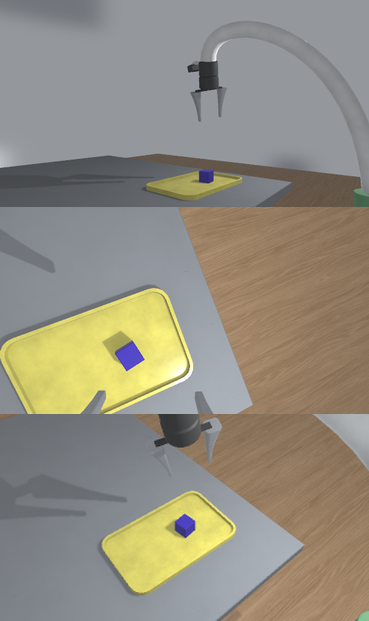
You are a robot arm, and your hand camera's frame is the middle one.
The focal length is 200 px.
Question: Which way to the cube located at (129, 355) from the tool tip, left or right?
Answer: It's left for the cube located at (129, 355).

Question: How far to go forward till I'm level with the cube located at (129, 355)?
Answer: 6.7 in along the approach axis.

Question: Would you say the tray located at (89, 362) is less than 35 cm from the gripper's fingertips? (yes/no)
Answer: Yes.

